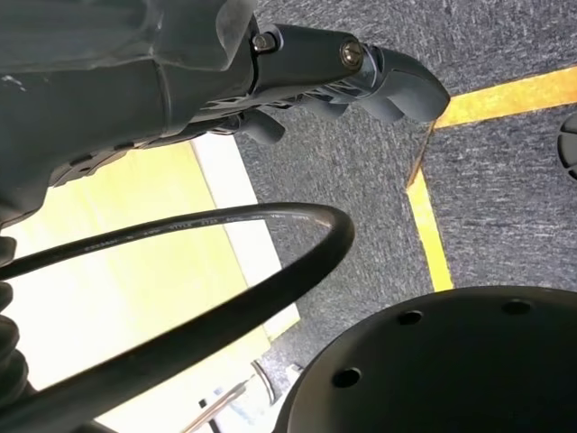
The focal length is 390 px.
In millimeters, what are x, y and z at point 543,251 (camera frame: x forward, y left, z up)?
(664, -430, -59)

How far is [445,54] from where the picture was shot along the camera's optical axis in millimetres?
671

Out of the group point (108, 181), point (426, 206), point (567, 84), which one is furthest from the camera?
point (108, 181)

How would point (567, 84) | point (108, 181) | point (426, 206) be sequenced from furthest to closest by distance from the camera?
point (108, 181)
point (426, 206)
point (567, 84)

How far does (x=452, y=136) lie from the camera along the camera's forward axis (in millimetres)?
716

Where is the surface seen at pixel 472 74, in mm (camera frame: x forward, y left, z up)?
(651, -308, 237)

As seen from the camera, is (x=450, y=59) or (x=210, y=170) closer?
(x=450, y=59)

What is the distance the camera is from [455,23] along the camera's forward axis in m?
0.643

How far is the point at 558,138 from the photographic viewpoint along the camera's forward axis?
57.9 cm

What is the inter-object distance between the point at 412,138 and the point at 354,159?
17.0 cm

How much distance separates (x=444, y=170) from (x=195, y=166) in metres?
0.877

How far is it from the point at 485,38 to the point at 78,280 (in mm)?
1143

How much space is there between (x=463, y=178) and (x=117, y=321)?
3.429 feet

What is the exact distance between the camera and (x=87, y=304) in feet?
3.691

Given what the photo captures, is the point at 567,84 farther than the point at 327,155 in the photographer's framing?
No

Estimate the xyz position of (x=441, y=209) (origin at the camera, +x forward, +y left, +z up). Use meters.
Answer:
(0.789, -0.307, 0.014)

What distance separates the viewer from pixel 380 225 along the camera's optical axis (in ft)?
3.124

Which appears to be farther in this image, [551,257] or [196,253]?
[196,253]

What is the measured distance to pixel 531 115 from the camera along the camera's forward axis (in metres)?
0.604

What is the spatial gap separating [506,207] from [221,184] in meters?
0.922

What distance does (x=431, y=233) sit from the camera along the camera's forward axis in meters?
0.832

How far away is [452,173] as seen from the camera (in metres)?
0.742

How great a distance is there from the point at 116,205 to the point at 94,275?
220 millimetres
